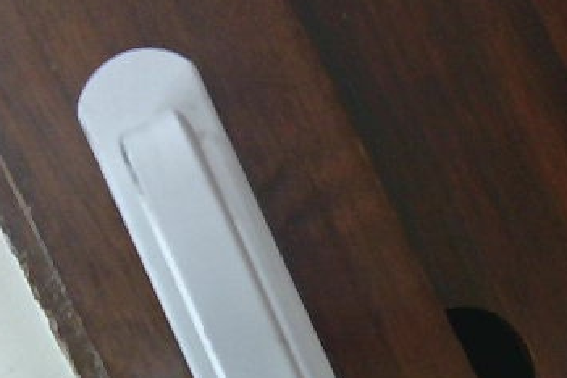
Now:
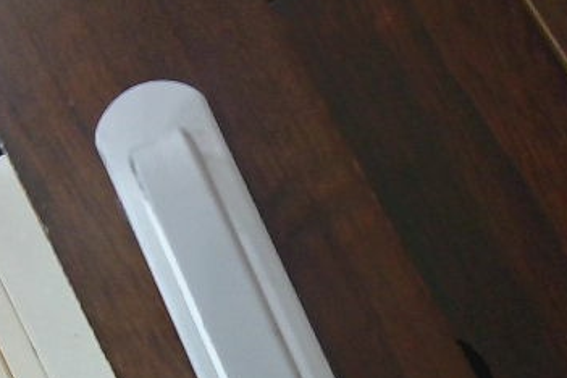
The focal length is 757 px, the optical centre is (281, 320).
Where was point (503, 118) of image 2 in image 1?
[564, 16]
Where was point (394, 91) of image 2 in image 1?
out of view
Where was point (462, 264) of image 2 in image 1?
[502, 211]
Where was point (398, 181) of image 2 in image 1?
[422, 98]
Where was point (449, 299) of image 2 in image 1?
[483, 258]
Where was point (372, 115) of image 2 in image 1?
[390, 5]
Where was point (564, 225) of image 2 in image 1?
out of view
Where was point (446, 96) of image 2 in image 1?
out of view
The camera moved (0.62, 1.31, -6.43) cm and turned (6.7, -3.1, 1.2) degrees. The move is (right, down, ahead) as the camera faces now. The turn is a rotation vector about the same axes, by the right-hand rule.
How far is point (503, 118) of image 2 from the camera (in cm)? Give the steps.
Match in image 1: (564, 16)
Lens distortion: small
With the camera's turn undone = (564, 16) rotated by (-6.7, 3.1, -1.2) degrees = (594, 103)
Parallax in x = 594 − 503 = 91 px
Pixels from centre = 594 − 281 = 313 px
Depth = (focal length × move right − pixels from centre × move ahead) ÷ parallax = (757 × 0.62 − 313 × (-6.43)) ÷ 91 = (469.34 − (-2012.59)) ÷ 91 = 2481.93 ÷ 91 = 27.3 cm
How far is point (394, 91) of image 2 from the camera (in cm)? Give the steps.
Match in image 1: out of view, so can't triangulate
Estimated depth ≈ 27.4 cm
